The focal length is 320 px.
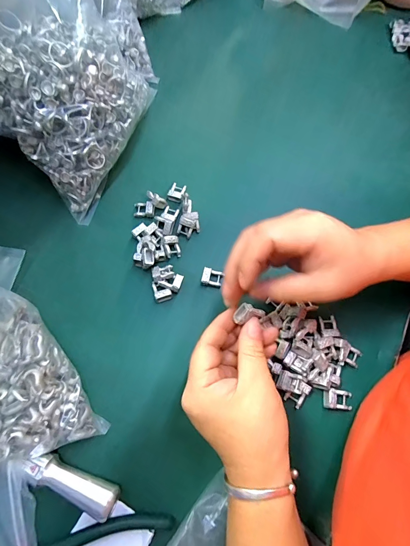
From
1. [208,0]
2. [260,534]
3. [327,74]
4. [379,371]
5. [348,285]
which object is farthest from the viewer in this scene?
[208,0]

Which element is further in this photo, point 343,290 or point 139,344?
point 139,344

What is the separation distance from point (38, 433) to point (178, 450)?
11.3 centimetres

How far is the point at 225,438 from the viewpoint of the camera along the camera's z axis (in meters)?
0.21

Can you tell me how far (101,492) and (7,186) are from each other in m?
0.32

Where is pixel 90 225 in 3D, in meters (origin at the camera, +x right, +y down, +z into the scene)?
(-0.125, -0.052, 0.344)

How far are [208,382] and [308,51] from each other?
0.49 m

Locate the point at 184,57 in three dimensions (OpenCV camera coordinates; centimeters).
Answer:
(-2.9, -30.6, 44.7)

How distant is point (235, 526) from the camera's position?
0.667 ft

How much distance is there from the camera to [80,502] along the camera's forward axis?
0.24 metres

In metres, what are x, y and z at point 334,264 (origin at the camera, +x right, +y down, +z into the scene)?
(0.092, -0.006, 0.224)

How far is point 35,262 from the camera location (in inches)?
12.65

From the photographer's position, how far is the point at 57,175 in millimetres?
313

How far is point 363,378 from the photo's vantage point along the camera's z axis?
0.952 feet

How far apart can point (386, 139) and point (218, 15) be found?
31.5 centimetres

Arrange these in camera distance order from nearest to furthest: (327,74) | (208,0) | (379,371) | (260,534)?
(260,534), (379,371), (327,74), (208,0)

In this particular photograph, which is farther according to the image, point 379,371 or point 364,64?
point 364,64

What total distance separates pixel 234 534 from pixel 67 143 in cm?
34.1

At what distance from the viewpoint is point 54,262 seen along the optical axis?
1.066 ft

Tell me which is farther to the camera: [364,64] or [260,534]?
[364,64]

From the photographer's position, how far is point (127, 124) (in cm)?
33.1

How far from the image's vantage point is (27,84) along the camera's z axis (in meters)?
0.27

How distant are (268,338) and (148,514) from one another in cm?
16.7
